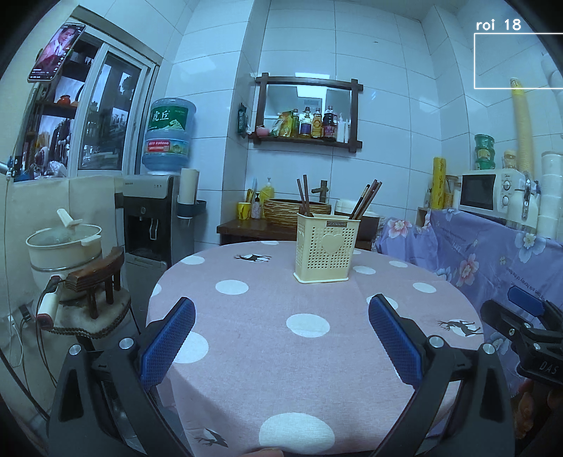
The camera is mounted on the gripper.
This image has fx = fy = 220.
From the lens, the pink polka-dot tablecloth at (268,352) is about 10.0in away.
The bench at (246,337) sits 10.9in from the camera.
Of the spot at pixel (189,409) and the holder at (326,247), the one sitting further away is the holder at (326,247).
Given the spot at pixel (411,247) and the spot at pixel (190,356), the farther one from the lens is the spot at pixel (411,247).
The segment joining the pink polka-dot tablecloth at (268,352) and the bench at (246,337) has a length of 1.6in.
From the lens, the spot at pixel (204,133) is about 41.0in away.
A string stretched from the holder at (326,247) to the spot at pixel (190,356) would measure 13.9in.
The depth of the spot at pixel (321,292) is 17.4in.
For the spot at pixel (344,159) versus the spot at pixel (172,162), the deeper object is the spot at pixel (344,159).
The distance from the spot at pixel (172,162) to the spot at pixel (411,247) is 48.7in.
